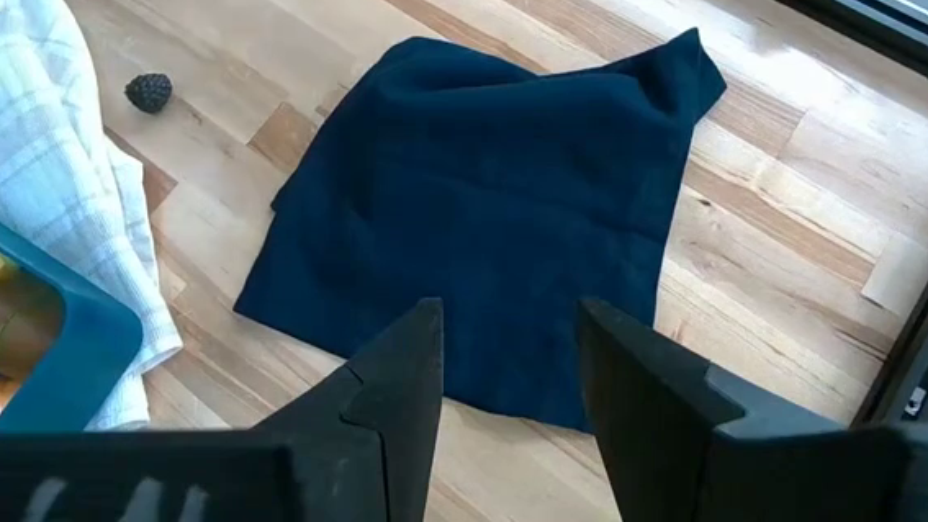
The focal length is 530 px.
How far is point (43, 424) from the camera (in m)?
0.246
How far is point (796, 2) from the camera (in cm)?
33.7
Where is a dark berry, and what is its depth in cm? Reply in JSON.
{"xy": [148, 90], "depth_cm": 33.7}
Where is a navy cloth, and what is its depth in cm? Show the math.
Location: (478, 193)
Edge pixels: (326, 122), (663, 248)
Span in pixels = √((663 - 326)² + (248 - 122)²) = 360 px
True span ≈ 21.5 cm
Depth = focal length × true span / span in pixels = 530 × 21.5 / 360 = 31.7 cm
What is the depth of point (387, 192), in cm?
31.1
